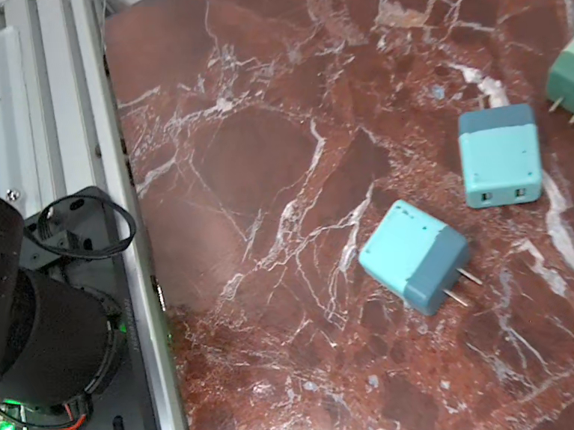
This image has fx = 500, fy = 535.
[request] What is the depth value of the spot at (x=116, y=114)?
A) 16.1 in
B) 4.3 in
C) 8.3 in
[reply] A
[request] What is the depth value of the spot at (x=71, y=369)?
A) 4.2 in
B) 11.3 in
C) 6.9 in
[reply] B
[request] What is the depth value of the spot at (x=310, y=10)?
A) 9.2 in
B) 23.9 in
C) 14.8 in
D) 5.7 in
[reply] C
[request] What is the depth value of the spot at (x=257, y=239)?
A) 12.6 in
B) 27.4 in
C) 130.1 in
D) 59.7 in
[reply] A
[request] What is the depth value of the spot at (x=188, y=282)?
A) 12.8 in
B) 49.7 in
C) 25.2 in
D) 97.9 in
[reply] A
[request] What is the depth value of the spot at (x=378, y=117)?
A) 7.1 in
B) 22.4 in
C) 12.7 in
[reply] C
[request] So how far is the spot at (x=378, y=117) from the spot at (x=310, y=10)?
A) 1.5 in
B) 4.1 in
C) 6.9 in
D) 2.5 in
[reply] B
